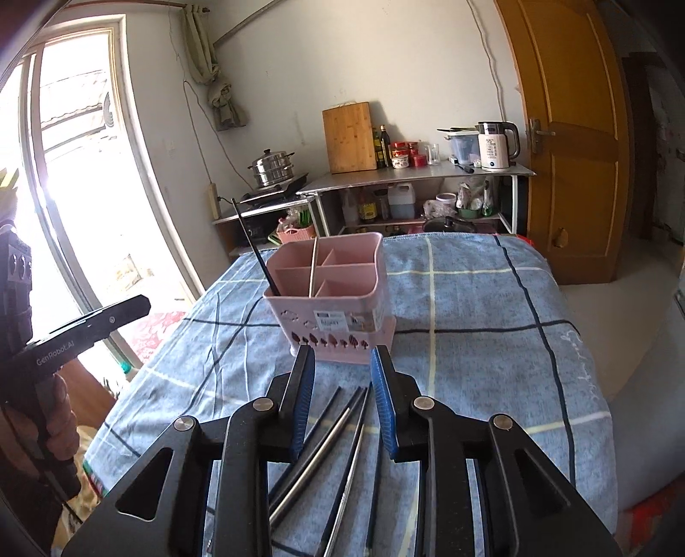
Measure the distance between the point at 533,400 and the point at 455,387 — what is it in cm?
9.8

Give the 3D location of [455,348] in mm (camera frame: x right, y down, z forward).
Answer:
(150, 79, 317)

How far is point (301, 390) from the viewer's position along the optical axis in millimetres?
92

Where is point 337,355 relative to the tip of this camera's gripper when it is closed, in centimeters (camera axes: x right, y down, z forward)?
(-0.6, 5.5, 22.1)

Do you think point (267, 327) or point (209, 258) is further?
point (209, 258)

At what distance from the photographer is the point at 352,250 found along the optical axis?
353 mm

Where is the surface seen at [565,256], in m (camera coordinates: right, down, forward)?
(1.331, -0.186, 1.129)

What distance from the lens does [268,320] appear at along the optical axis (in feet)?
1.518

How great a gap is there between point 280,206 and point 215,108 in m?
1.002

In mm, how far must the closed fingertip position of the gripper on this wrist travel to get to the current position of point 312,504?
190

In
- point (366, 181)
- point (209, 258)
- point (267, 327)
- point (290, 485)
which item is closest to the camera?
point (290, 485)

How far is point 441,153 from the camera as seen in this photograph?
1.362 metres

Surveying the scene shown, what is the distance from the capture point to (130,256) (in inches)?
123.89

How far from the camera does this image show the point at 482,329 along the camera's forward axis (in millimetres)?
328

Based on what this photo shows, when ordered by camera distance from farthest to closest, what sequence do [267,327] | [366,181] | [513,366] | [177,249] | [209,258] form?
[209,258] > [177,249] > [366,181] > [267,327] > [513,366]

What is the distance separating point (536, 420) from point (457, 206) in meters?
1.440

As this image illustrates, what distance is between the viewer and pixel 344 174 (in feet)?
5.025

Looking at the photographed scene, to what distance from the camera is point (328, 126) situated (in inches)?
56.74

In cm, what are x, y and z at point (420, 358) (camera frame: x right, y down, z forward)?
(10.1, 9.1, 31.9)

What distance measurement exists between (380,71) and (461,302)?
1545 millimetres

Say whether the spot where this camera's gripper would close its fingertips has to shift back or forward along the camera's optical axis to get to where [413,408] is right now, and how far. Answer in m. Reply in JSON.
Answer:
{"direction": "back", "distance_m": 0.053}

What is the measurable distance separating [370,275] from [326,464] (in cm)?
22.1

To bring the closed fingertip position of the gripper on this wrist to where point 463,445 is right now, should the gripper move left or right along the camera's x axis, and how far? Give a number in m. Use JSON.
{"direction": "right", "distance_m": 0.035}

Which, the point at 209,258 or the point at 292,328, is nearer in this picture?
the point at 292,328

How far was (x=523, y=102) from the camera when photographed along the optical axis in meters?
0.798

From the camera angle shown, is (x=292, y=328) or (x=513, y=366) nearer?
(x=513, y=366)

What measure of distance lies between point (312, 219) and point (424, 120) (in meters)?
0.915
